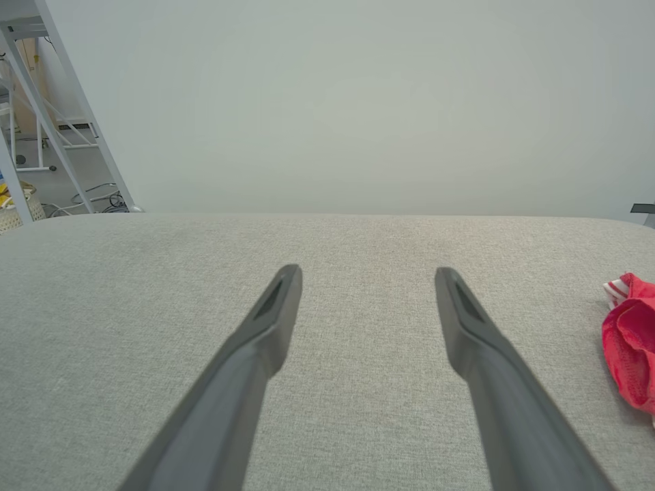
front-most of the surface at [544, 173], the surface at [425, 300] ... surface at [425, 300]
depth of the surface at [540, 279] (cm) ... 33.7
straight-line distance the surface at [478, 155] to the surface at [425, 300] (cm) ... 41.4
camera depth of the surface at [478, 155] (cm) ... 61.4
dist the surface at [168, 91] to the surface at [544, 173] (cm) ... 76.2
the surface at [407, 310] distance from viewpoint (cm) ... 31.6
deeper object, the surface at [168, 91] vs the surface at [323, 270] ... surface at [168, 91]
